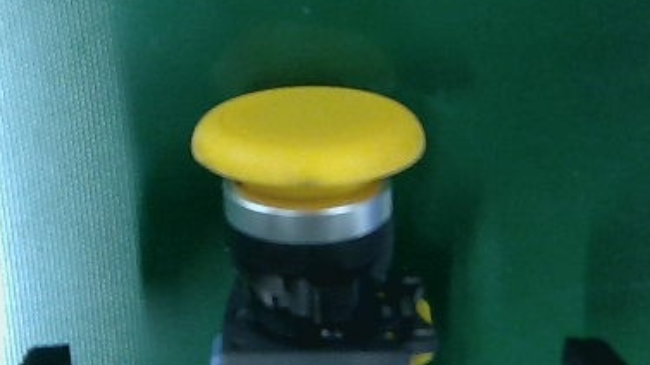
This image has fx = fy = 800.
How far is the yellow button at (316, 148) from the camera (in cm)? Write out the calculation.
True size ≈ 4.3 cm
Edges: (192, 148), (423, 148)
Size in the image = 423 - 192 = 231 px
Depth = focal length · true size / size in the image = 800 · 4.3 / 231 = 14.9 cm
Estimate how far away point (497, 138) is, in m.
0.16
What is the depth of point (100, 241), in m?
0.17
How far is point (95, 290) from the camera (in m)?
0.17
